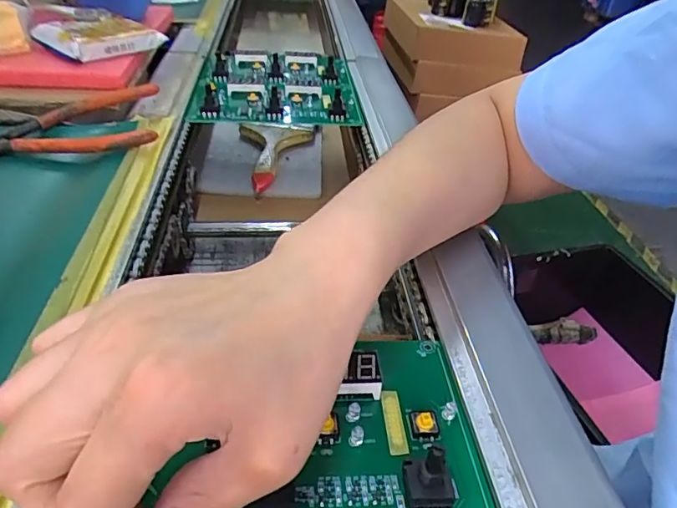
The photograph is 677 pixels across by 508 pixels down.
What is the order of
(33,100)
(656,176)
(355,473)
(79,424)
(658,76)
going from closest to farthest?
(79,424) < (355,473) < (658,76) < (656,176) < (33,100)

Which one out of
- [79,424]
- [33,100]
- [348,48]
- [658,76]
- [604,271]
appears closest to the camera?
[79,424]

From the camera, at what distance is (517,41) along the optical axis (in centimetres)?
119.7

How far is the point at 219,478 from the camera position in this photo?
6.22 inches

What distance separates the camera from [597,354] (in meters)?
1.293

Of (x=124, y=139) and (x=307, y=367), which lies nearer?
(x=307, y=367)

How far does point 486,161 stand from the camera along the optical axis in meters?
0.281

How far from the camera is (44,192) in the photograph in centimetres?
36.4

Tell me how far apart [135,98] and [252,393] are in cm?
38.4

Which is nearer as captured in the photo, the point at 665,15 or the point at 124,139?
the point at 665,15

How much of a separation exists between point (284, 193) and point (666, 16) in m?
0.402

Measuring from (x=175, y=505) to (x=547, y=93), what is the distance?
0.258m

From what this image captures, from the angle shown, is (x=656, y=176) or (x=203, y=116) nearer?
(x=656, y=176)

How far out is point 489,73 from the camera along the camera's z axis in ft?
3.966

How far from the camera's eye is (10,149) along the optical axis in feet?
1.271

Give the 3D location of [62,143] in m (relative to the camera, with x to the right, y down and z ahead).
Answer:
(-0.206, -0.083, 0.383)

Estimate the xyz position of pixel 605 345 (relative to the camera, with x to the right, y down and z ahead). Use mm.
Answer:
(680, 233, 1308)

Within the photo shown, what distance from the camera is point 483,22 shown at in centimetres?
116.0

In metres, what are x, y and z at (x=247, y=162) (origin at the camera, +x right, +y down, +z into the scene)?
(-0.110, -0.111, 0.623)

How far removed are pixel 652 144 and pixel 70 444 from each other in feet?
0.853

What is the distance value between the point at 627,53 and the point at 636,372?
1229 millimetres

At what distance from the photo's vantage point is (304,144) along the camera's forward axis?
67.2 cm

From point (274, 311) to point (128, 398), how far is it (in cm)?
5.1
